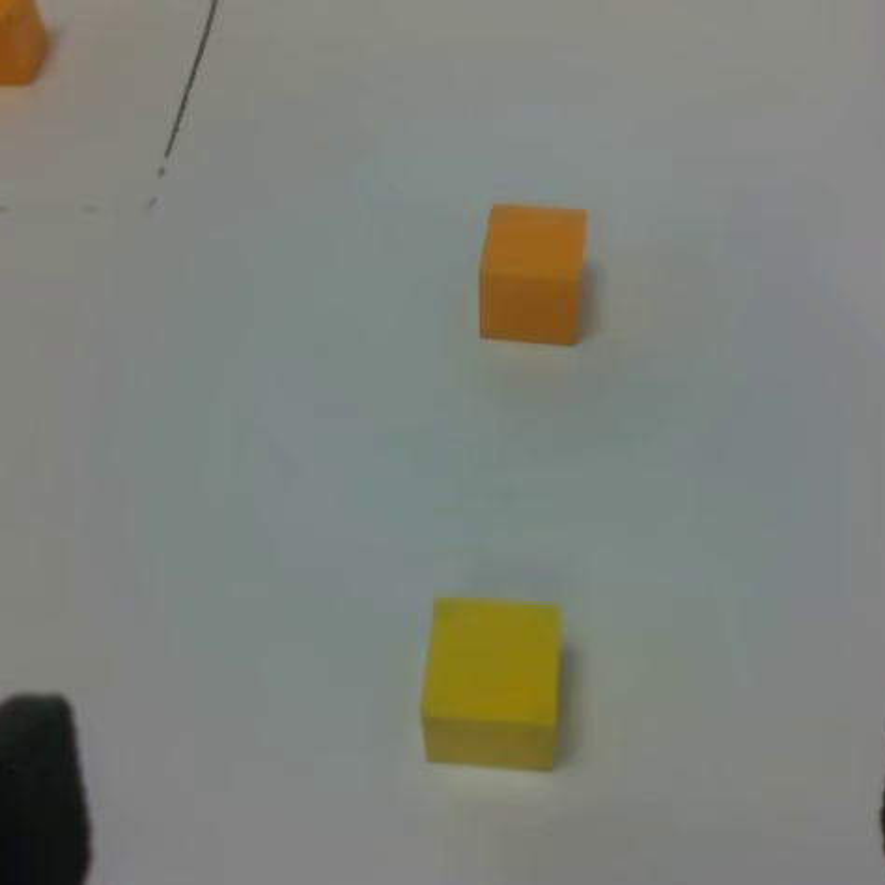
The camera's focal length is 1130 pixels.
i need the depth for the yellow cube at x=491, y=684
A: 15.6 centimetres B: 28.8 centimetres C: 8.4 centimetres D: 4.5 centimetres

B: 28.8 centimetres

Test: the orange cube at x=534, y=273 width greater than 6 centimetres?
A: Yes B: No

B: No

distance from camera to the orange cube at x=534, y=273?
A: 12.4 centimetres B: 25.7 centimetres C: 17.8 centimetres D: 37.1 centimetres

D: 37.1 centimetres

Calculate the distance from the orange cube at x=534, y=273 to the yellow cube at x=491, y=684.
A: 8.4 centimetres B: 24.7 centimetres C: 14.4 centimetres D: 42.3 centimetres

C: 14.4 centimetres

